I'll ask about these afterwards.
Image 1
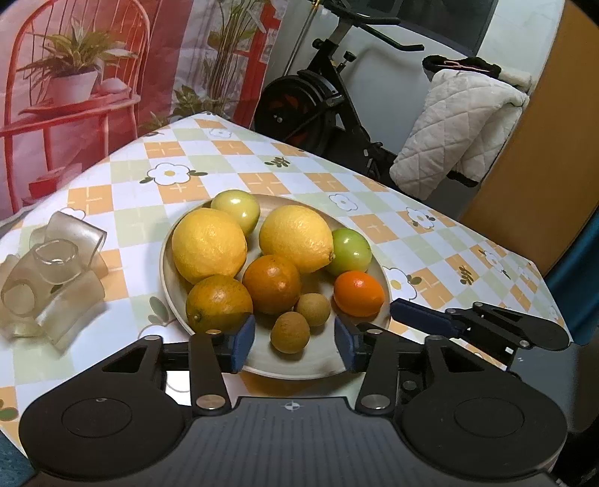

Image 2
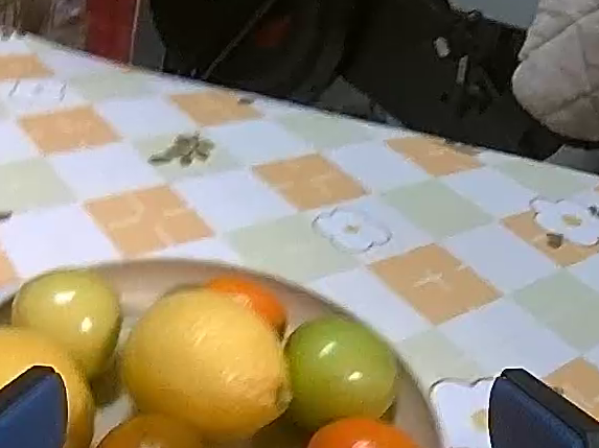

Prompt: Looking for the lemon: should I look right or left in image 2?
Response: Left

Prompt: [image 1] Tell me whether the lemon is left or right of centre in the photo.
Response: Left

